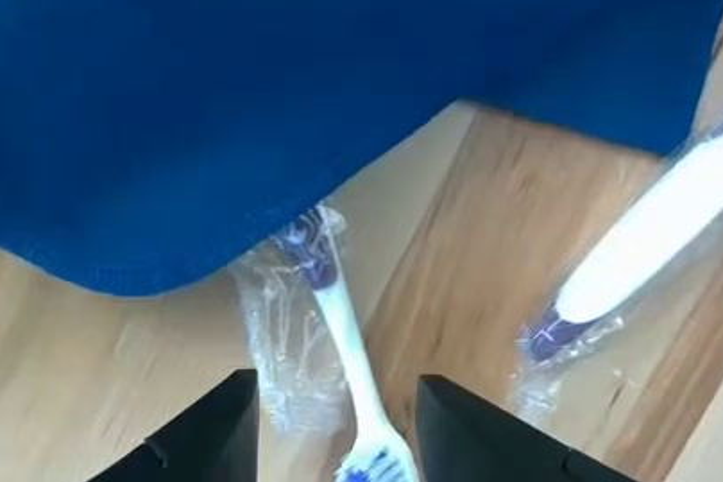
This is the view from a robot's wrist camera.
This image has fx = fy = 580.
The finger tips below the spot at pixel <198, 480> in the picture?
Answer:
no
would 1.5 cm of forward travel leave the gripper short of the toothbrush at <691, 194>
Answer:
yes
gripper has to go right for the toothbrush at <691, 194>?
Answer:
yes
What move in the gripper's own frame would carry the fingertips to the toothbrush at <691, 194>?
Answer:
right 7.8 cm, then up 3.6 cm, then forward 3.0 cm
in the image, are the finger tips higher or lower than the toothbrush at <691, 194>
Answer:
lower
